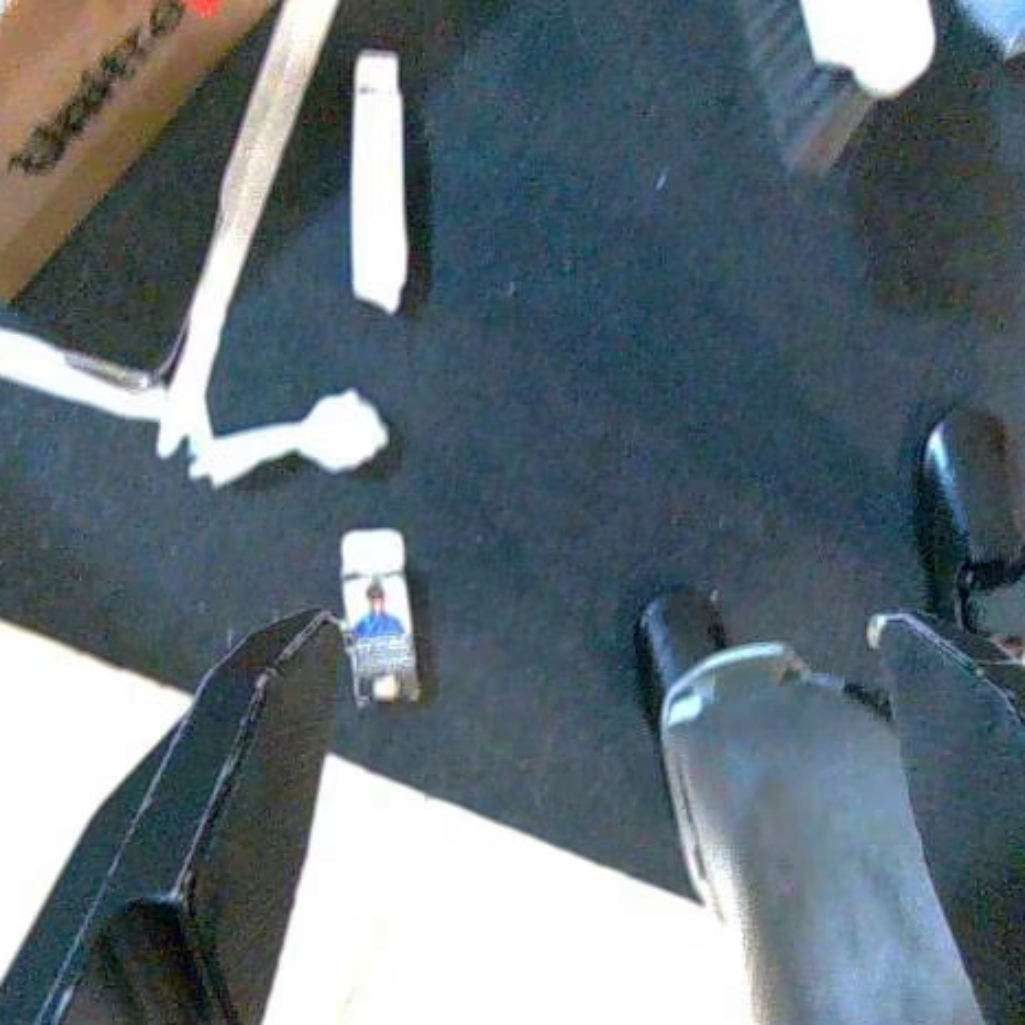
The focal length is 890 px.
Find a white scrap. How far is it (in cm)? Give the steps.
Pixel: (379, 152)
Edge pixels: (380, 51), (380, 306)
Size in pixels = 306 - 51 = 255 px
Actual size: about 17.6 cm
Distance from the camera = focal length * actual size / size in pixels = 890 * 17.6 / 255 = 61.4 cm
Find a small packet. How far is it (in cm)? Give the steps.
Pixel: (379, 627)
Edge pixels: (368, 531), (387, 702)
Size in pixels = sqrt((387 - 368)^2 + (702 - 531)^2) = 172 px
Actual size: about 12.7 cm
Distance from the camera = focal length * actual size / size in pixels = 890 * 12.7 / 172 = 65.7 cm
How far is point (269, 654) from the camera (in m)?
0.090
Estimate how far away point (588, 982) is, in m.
0.693
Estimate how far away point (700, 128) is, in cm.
63.1
